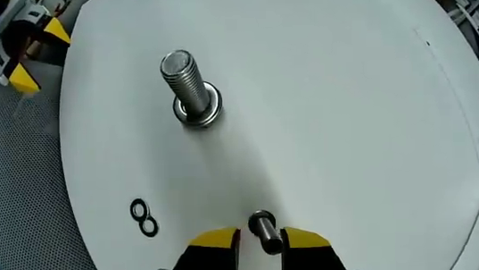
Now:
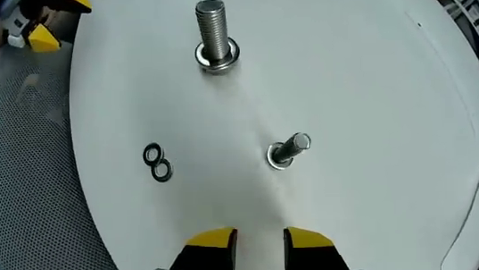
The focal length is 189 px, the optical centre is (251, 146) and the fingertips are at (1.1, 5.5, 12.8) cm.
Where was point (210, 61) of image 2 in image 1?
[189, 116]
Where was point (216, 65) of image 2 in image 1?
[196, 121]
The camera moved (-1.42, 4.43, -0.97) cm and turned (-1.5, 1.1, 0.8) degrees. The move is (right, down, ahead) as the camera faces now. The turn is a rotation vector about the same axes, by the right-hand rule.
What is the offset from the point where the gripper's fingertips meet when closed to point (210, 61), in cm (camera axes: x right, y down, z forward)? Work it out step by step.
Same point in image 1: (189, 116)
Lens distortion: too large to triangulate
Depth by eye ~ 14.1 cm
Right of the camera ~ -3.4 cm
Down from the camera ~ -7.0 cm
From the fingertips = (right, down, depth) - fingertips = (-3.4, -7.0, 14.1) - (1.1, 5.5, 12.8) = (-4.5, -12.5, 1.3) cm
Between the fingers? no
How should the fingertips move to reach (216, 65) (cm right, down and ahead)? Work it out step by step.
Same point in image 1: (196, 121)
Lens distortion: too large to triangulate
Depth by eye ~ 14.0 cm
Right of the camera ~ -2.9 cm
Down from the camera ~ -6.5 cm
From the fingertips = (right, down, depth) - fingertips = (-2.9, -6.5, 14.0) - (1.1, 5.5, 12.8) = (-4.0, -12.0, 1.2) cm
Between the fingers? no
